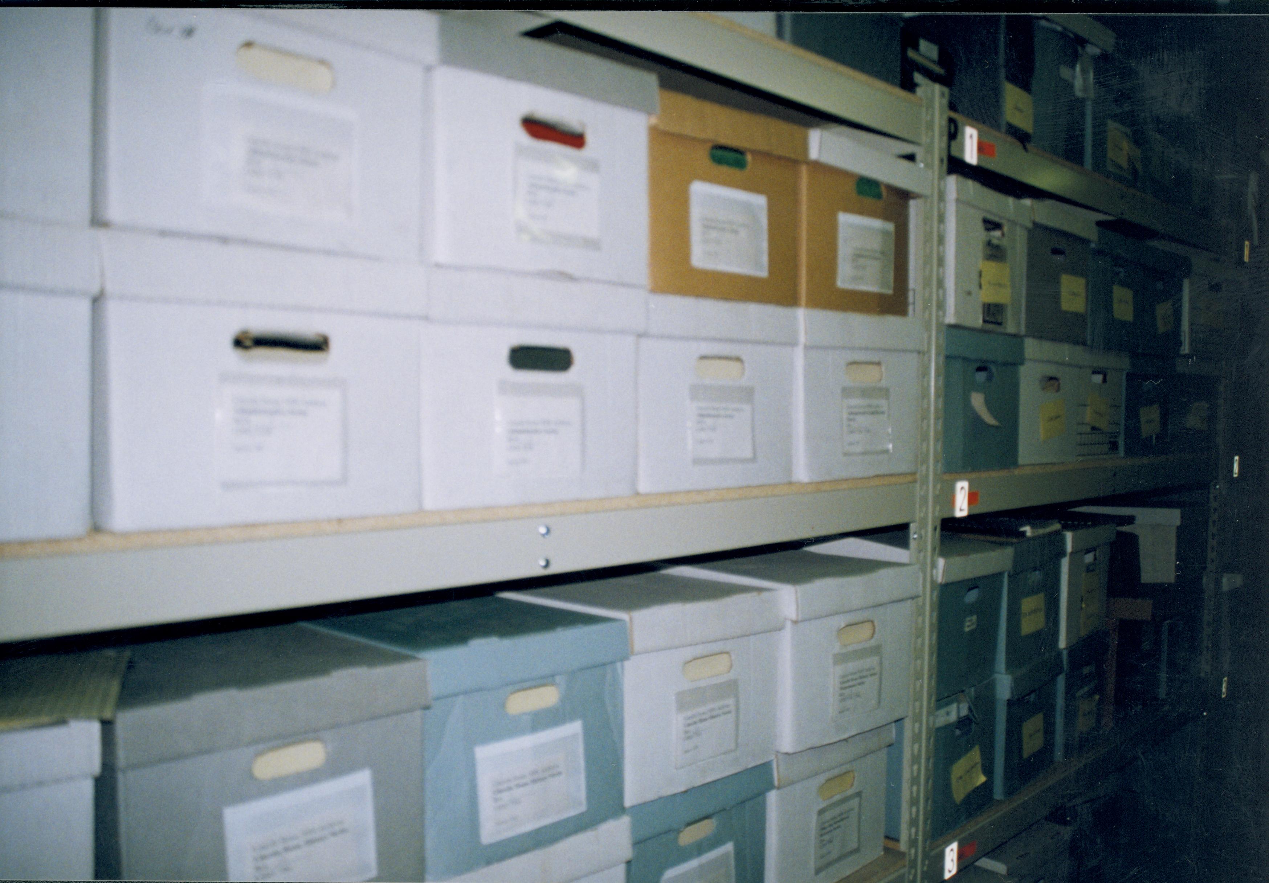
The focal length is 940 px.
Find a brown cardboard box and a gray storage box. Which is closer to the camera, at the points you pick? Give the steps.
Brown cardboard box: pixel (707, 164), depth ≈ 121.4 cm
Gray storage box: pixel (963, 756), depth ≈ 174.8 cm
Compare the depths: 121.4 < 174.8
Closer: brown cardboard box
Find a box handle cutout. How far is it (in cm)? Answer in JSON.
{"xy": [286, 68], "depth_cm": 87.0}
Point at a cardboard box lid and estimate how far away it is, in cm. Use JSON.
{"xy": [255, 690], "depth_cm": 88.1}
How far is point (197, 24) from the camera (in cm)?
81.6
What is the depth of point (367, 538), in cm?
90.9
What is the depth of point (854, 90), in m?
1.39
